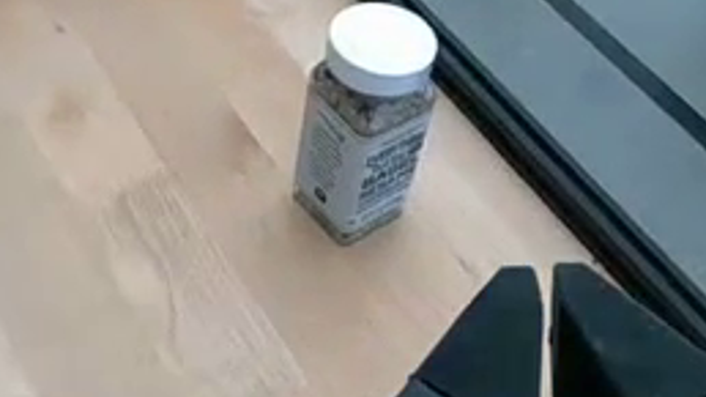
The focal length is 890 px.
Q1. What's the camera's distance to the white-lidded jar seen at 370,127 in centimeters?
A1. 36.6

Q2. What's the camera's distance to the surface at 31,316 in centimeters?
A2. 37.9

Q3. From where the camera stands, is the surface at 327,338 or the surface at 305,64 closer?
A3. surface at 327,338

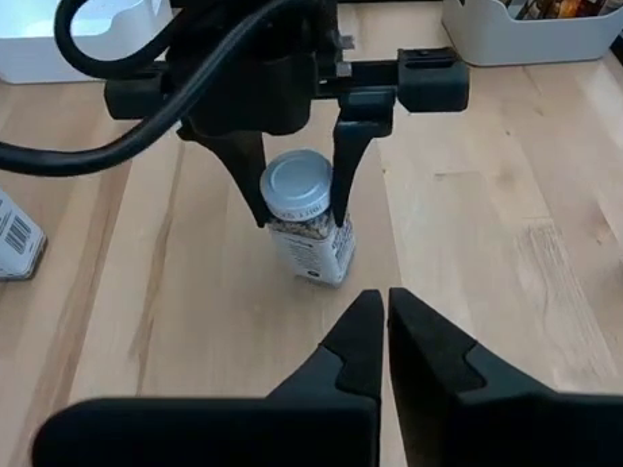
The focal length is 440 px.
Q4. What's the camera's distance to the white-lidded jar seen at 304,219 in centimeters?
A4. 26.1

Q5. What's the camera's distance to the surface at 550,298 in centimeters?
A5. 32.2

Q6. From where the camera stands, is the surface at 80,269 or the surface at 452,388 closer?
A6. surface at 452,388

